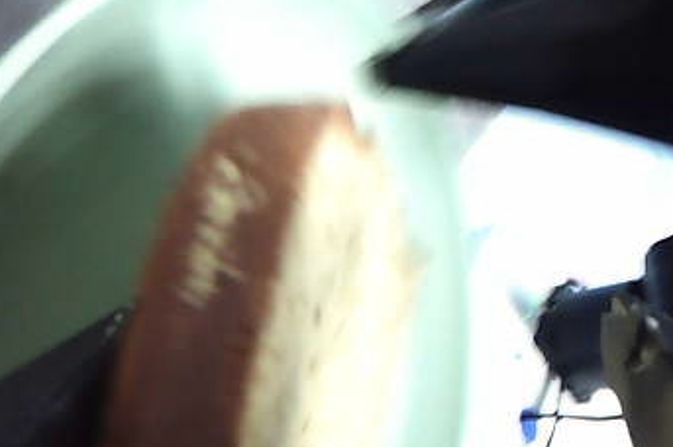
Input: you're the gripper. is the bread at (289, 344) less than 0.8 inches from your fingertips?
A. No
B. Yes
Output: A.
